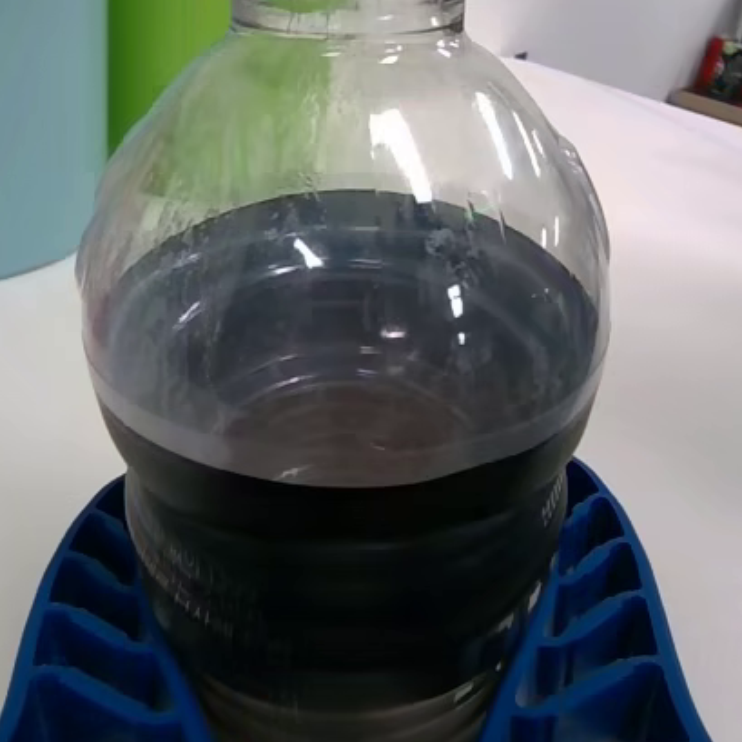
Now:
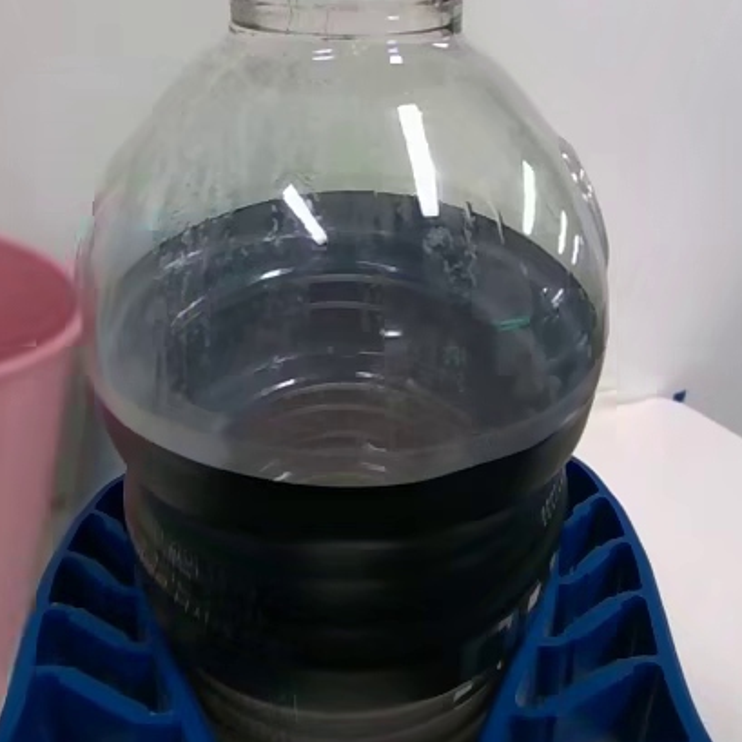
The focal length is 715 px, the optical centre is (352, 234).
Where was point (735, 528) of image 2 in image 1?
[569, 126]
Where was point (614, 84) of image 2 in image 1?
out of view
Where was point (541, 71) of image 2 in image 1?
out of view
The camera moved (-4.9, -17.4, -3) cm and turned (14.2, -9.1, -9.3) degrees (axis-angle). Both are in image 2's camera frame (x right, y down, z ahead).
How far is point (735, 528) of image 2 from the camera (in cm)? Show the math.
Same point in image 1: (569, 126)
Lens distortion: small
Without the rotation = (569, 126) rotated by (-14.2, 9.1, 9.3) degrees = (701, 351)
Shift in y = 351 − 528 = -177 px
Pixels from centre = 351 − 234 = 117 px
Depth = (focal length × move down − pixels from centre × move ahead) ÷ shift = (715 × (-17.4) − 117 × (-3)) ÷ (-177) = (-12441 − (-351)) ÷ (-177) = -12090 ÷ (-177) = 68.3 cm
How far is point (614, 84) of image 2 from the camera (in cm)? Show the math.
Same point in image 1: out of view, so can't triangulate
Depth by eye ≈ 64.3 cm
